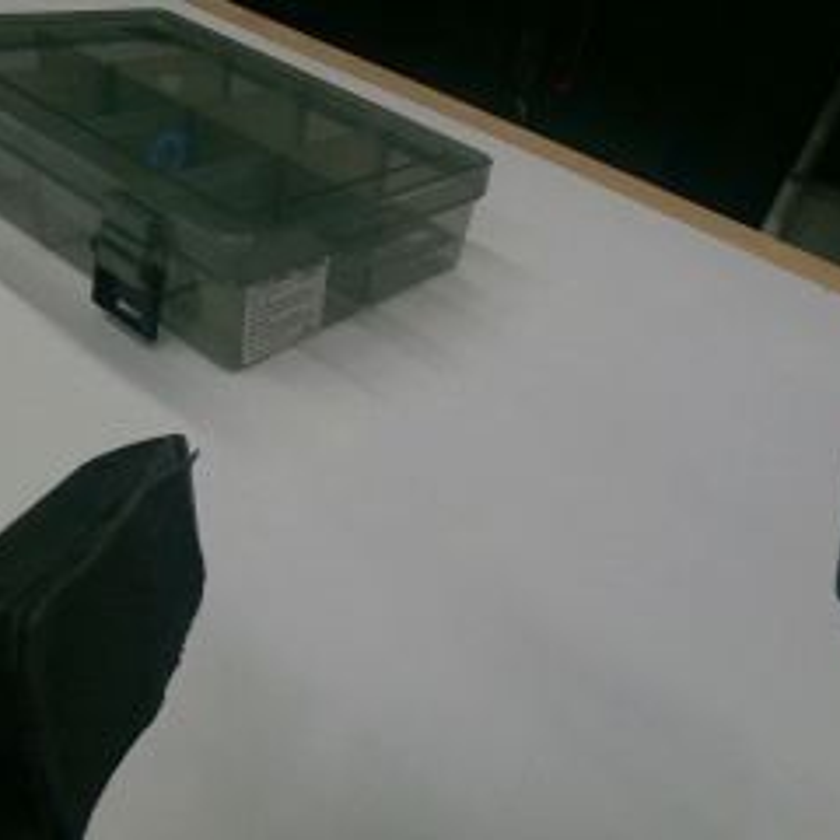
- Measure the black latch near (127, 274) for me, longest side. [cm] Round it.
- Approximately 4 centimeters.
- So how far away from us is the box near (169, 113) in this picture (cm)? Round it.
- Approximately 28 centimeters.
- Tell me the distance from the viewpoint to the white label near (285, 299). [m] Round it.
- Approximately 0.23 meters.
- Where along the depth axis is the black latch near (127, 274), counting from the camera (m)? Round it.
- Approximately 0.22 meters.
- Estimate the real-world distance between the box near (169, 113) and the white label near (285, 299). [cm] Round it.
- Approximately 10 centimeters.
